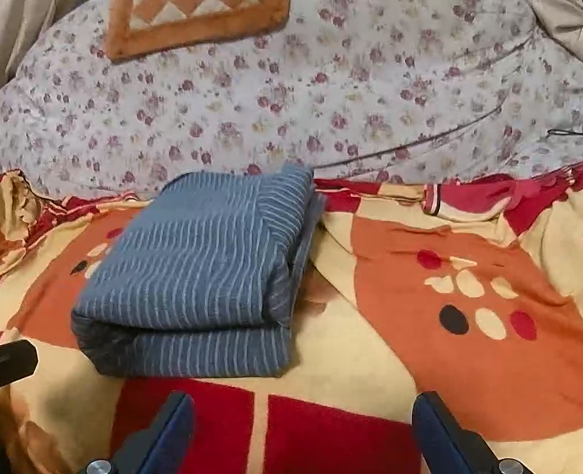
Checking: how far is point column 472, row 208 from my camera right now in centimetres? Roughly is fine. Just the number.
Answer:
48
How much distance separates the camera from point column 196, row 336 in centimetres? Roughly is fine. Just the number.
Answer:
26
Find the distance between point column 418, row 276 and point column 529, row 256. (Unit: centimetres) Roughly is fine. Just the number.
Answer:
19
